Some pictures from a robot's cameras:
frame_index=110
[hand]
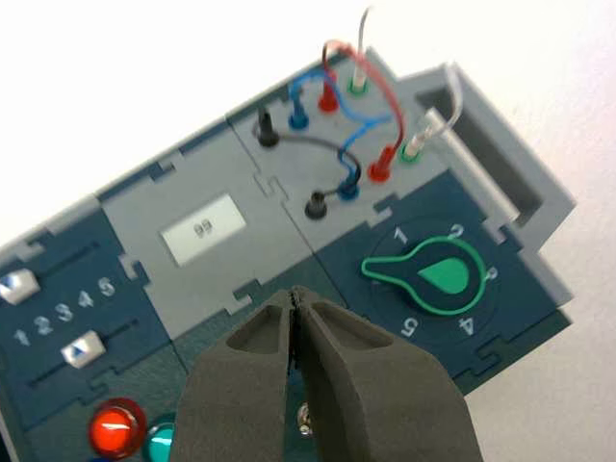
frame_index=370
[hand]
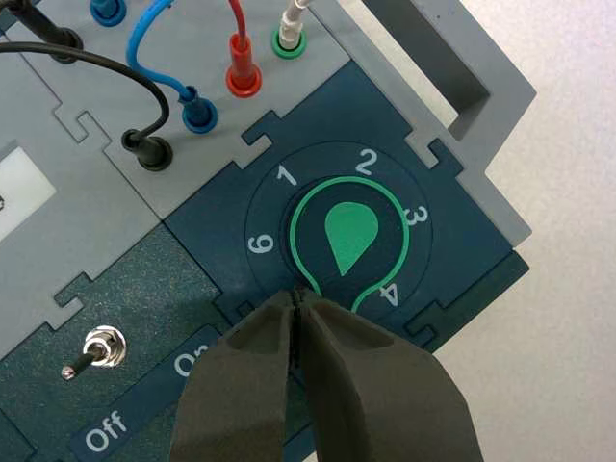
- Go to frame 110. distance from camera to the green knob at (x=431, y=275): 21.0 centimeters
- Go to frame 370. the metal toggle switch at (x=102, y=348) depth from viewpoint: 14.0 centimeters
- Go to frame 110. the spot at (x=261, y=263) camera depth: 22.8 centimeters
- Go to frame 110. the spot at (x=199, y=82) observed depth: 36.7 centimeters
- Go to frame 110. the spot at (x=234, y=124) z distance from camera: 24.9 centimeters
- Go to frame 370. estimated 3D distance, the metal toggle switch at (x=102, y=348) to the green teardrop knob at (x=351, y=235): 9.7 centimeters
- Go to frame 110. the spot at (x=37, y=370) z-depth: 21.2 centimeters
